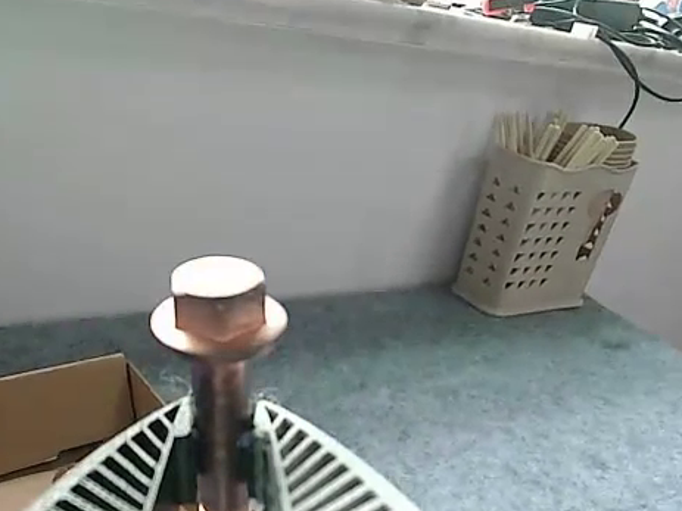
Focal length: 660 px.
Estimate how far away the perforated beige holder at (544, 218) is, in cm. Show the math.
Actual span ≈ 15.2 cm
Edge pixels: (521, 313), (561, 168)
Span in the image = sqrt((561 - 521)^2 + (313 - 168)^2) = 150 px
Distance = focal length * actual span / span in the image = 660 * 15.2 / 150 = 66.9 cm
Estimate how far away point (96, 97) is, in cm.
47.3
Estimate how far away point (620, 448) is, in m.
0.50
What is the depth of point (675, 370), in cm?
63.0
